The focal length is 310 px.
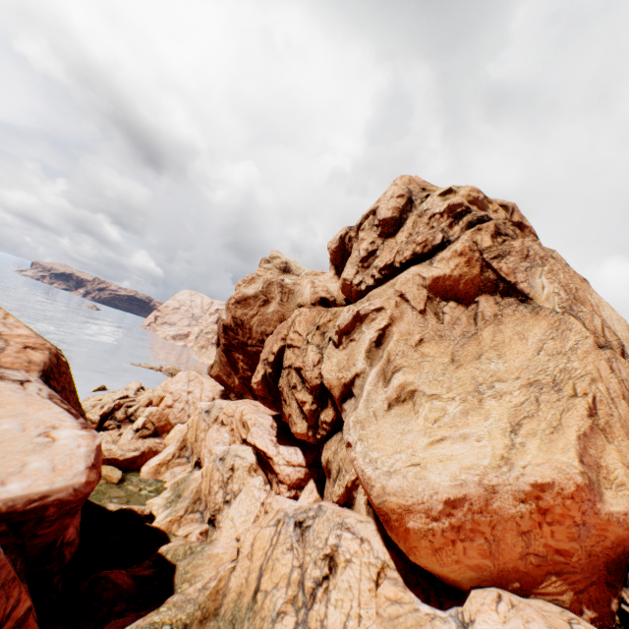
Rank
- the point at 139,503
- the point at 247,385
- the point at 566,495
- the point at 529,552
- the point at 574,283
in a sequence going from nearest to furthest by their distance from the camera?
the point at 566,495 → the point at 529,552 → the point at 574,283 → the point at 139,503 → the point at 247,385

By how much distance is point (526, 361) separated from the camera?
15.5 metres

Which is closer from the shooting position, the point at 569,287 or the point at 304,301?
the point at 569,287

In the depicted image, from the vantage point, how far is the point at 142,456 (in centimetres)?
3553

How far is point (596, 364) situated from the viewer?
15.1m

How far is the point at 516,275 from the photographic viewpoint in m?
19.3

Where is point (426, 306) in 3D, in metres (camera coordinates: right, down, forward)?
(6.48, -0.49, 18.28)

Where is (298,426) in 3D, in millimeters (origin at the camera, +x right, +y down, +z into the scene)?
(-1002, 6894, 19438)

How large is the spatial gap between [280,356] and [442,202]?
15290 mm

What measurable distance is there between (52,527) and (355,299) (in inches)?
781

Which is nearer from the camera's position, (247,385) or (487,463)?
(487,463)

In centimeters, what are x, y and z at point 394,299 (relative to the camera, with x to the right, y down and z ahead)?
(458, -87, 1798)

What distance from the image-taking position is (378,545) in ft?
43.3

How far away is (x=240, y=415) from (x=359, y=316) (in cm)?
1863

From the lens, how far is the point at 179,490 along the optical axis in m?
28.8

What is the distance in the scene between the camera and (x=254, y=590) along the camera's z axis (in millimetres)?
13289

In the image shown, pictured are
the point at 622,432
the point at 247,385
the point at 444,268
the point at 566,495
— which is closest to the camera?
the point at 566,495

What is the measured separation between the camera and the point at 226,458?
27.2 m

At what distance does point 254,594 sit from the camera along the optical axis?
13.1 metres

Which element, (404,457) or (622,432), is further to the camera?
(622,432)

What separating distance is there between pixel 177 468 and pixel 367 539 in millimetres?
29554

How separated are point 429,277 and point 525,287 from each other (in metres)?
5.95

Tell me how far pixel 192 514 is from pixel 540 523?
84.4ft
